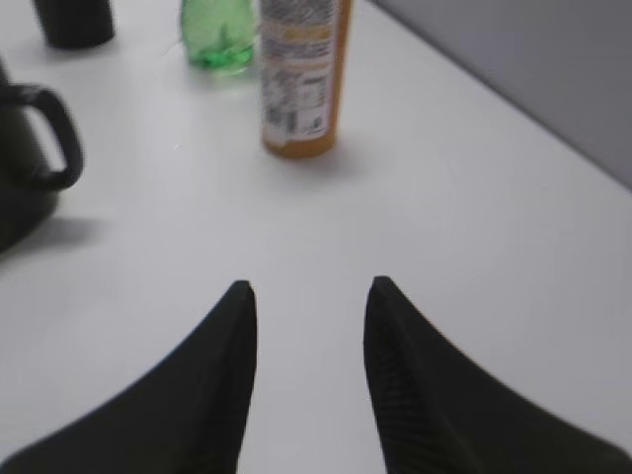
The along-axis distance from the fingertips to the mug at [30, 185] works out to 0.122 meters.
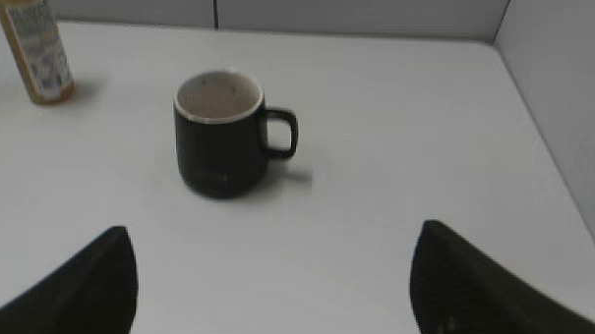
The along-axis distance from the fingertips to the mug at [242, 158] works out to 0.292 meters.
